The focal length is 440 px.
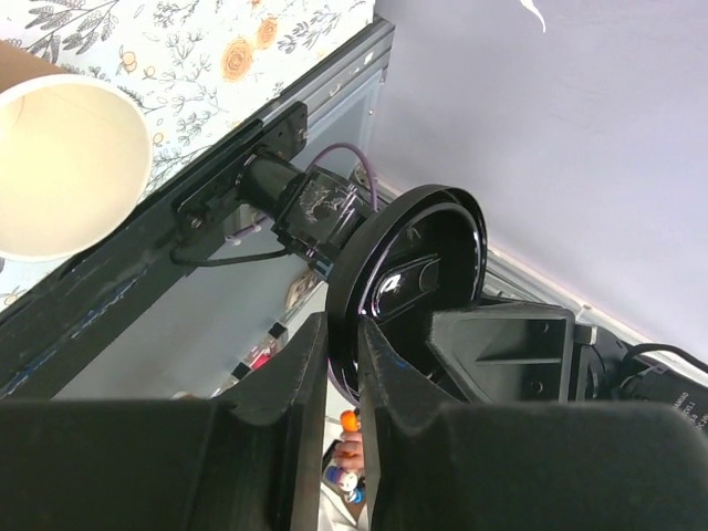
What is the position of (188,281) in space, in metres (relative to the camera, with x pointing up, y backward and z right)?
(-0.014, -0.506, -0.183)

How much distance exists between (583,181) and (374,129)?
0.332m

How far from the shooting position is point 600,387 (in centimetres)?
25.6

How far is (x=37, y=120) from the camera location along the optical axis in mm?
239

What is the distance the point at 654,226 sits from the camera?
55.2 cm

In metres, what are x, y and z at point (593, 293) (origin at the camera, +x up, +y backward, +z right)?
(-0.038, -0.687, 0.396)

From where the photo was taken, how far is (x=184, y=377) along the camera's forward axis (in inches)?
25.36

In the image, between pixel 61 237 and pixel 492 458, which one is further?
pixel 61 237

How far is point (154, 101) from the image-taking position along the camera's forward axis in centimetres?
32.0

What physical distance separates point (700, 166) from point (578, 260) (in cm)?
21.6

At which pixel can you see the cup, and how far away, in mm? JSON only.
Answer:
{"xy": [60, 165], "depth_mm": 230}

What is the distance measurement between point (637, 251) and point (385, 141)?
1.346ft

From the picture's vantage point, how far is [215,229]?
487mm

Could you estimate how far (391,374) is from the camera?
9.0cm

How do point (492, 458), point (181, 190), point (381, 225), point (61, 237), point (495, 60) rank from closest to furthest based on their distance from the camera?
point (492, 458), point (381, 225), point (61, 237), point (181, 190), point (495, 60)

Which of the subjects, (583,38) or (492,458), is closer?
(492,458)

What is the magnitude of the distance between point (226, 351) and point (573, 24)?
2.150 feet

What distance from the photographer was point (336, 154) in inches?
26.27
